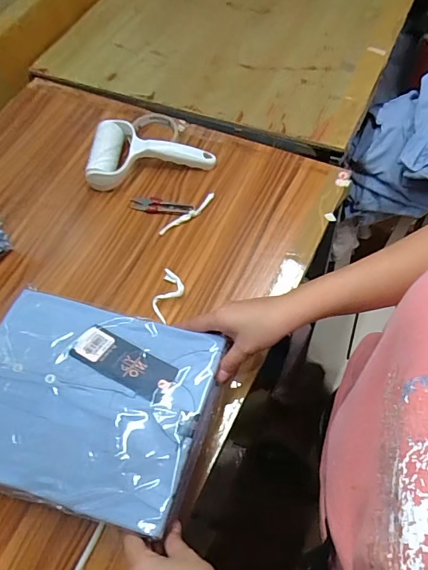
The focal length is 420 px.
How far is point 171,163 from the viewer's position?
69.8 centimetres

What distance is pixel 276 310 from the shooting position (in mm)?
424

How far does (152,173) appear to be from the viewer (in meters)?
0.700

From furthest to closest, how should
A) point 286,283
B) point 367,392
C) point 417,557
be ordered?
point 286,283 → point 367,392 → point 417,557

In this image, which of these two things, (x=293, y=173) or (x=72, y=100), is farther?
(x=72, y=100)

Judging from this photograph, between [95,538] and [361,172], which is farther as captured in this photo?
[361,172]

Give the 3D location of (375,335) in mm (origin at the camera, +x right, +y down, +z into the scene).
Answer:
(223, 70, 557)

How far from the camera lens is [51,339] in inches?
19.00

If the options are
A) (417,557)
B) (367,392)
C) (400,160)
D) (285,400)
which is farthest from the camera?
(285,400)

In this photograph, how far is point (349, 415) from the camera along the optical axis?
355 mm

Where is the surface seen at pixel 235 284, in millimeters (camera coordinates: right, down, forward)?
(32, 1, 580)

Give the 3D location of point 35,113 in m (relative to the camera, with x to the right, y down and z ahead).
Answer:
(-0.307, -0.293, 0.811)

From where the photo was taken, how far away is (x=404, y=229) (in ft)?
3.494

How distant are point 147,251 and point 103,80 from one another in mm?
381

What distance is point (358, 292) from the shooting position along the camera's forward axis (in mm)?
405

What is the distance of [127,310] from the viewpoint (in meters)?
0.585

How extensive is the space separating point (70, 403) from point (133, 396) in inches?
2.58

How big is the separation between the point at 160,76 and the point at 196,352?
0.589 meters

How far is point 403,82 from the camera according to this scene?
175.7cm

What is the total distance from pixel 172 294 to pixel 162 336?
0.097 metres

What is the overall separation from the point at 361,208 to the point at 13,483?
31.18 inches

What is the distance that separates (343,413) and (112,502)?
0.236 meters

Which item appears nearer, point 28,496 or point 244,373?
point 28,496
